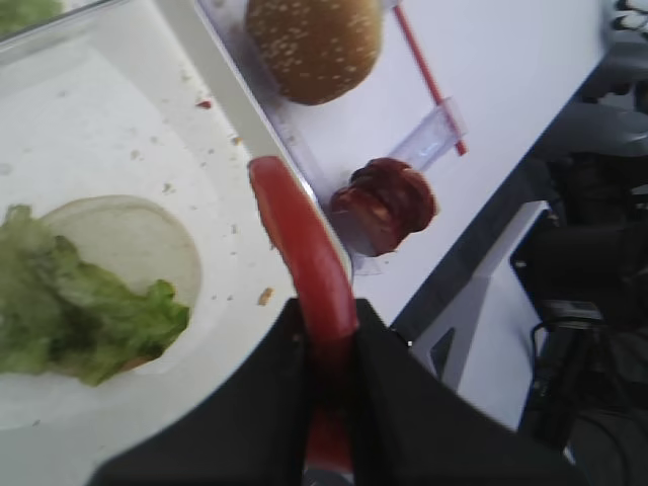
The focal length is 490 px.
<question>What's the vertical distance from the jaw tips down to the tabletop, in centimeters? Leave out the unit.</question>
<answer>17.6</answer>
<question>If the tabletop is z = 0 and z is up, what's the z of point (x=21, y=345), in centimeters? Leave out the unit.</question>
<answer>2.8</answer>
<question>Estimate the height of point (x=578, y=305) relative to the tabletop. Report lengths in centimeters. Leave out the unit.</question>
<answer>7.3</answer>
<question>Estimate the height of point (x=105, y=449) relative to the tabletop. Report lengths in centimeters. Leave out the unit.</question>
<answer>0.0</answer>
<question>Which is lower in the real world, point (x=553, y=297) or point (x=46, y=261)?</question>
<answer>point (x=46, y=261)</answer>
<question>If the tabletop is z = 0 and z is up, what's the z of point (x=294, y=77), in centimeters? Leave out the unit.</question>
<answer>3.8</answer>
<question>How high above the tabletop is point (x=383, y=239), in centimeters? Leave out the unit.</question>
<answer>4.7</answer>
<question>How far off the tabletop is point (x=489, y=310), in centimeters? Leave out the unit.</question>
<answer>1.6</answer>
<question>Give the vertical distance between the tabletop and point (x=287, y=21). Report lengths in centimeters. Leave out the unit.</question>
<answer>5.2</answer>
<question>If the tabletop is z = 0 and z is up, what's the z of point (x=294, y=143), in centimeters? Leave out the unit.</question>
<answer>0.0</answer>
